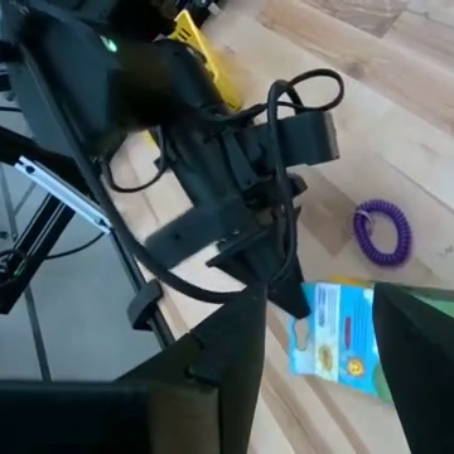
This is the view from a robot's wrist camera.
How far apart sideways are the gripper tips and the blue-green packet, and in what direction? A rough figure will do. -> right 1 inch
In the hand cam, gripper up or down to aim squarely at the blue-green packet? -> down
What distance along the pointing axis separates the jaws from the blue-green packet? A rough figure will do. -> 6 inches
